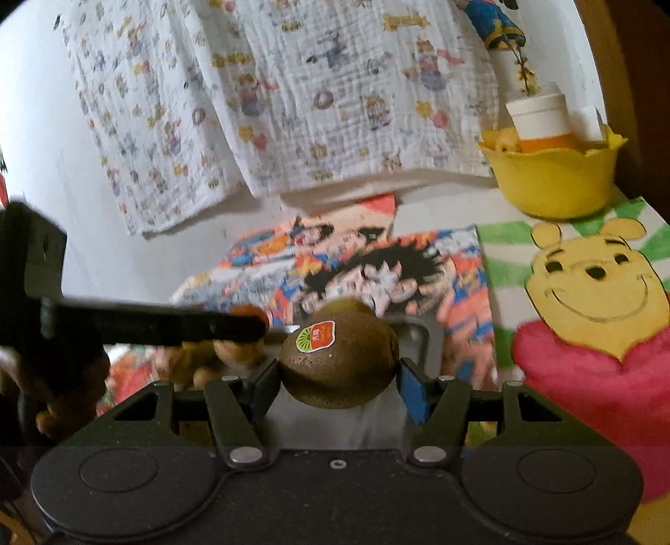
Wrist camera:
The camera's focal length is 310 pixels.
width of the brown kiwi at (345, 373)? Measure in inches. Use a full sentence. The real-world width of the brown kiwi at (345, 373) is close to 2 in.
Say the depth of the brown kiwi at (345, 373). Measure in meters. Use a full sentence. Measured from the camera, the brown kiwi at (345, 373) is 0.12 m away.
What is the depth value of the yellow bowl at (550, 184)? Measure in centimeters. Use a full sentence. In camera coordinates, the yellow bowl at (550, 184) has a depth of 28 cm.
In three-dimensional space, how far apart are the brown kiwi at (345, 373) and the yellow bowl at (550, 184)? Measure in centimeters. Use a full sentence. In the real scene, the brown kiwi at (345, 373) and the yellow bowl at (550, 184) are separated by 32 cm, point to point.
